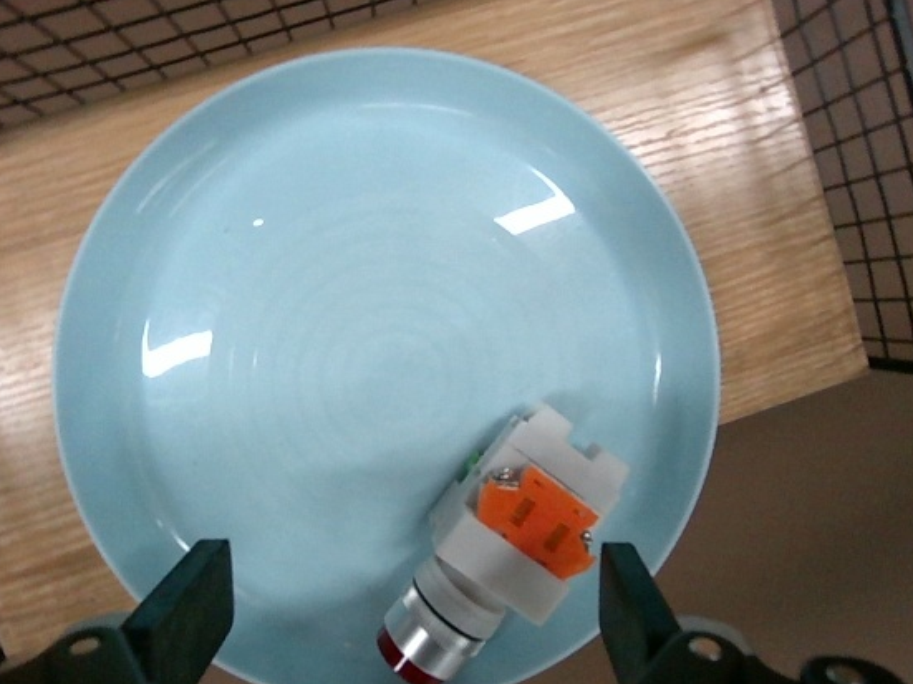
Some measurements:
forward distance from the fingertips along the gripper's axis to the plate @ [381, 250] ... 0.04 m.
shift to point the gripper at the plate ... 0.01 m to the left, 0.09 m up.
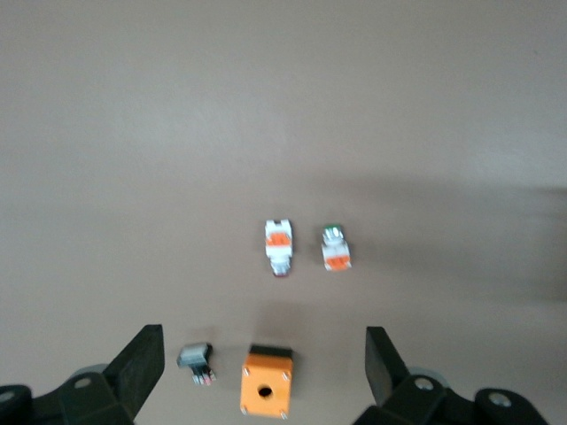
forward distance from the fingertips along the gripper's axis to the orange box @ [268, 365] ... 0.33 m.
